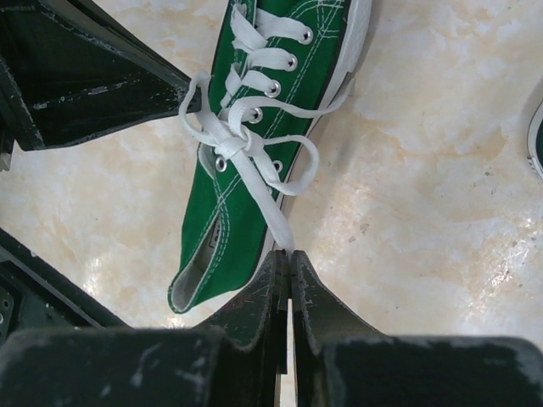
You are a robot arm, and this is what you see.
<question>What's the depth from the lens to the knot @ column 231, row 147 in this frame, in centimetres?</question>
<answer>~18 cm.</answer>
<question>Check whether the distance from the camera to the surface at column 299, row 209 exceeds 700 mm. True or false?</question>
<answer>False.</answer>
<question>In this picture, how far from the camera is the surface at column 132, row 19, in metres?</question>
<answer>~0.31 m.</answer>
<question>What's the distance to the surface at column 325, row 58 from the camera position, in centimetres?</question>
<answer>~21 cm.</answer>
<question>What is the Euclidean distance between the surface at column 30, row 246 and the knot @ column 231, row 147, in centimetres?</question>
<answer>~33 cm.</answer>
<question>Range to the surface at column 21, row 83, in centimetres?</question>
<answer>~16 cm.</answer>
